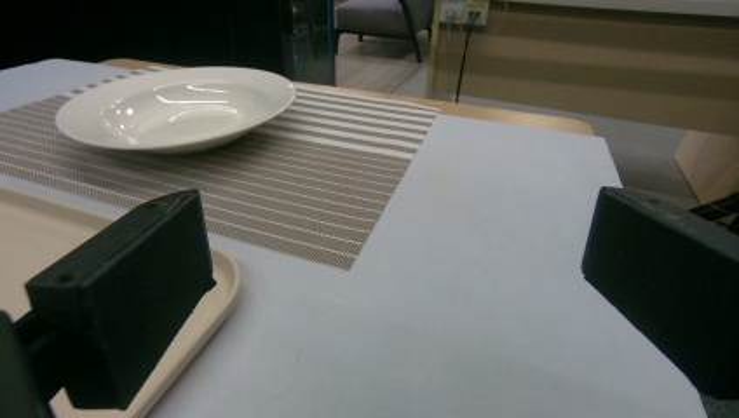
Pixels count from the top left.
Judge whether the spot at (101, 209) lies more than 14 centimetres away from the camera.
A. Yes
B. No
A.
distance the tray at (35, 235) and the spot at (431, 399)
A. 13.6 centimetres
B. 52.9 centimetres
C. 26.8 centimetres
C.
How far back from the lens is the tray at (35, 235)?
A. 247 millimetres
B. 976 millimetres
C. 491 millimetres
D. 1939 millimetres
A.
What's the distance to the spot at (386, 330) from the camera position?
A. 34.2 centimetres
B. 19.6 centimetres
B.
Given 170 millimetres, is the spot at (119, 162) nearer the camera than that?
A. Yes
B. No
B.
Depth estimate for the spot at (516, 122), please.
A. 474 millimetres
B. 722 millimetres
A.
